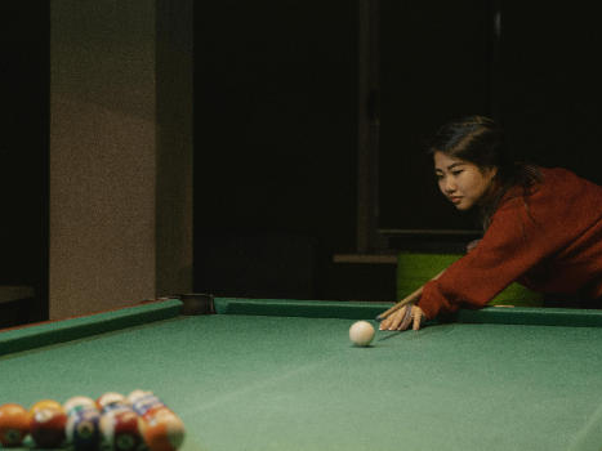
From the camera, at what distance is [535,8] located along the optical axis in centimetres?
488

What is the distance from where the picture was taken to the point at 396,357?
1.87m

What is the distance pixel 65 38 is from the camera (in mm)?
4253

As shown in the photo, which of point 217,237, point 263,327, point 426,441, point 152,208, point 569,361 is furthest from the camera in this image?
point 217,237

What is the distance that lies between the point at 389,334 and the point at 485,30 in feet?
10.7

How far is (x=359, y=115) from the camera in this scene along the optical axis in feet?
17.3

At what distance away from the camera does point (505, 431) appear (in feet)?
4.01

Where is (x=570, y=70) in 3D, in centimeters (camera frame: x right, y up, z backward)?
(148, 85, -485)

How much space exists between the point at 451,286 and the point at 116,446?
145 cm

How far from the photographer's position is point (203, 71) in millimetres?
5400

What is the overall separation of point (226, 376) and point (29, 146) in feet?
13.8

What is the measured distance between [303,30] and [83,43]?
4.99ft

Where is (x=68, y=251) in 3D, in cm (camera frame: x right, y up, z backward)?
(-112, -13, -430)

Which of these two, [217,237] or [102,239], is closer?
[102,239]

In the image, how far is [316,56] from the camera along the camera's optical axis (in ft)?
17.3

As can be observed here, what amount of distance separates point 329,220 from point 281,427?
4.12 metres

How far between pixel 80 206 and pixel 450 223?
210cm

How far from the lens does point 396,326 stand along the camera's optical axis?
2.29 m

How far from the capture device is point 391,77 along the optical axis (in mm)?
5210

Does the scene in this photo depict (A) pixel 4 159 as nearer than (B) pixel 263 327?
No

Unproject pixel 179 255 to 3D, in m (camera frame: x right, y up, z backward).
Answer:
(-0.60, -0.15, -4.36)

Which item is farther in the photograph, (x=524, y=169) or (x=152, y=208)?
(x=152, y=208)

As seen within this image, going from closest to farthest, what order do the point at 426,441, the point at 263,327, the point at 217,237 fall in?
1. the point at 426,441
2. the point at 263,327
3. the point at 217,237
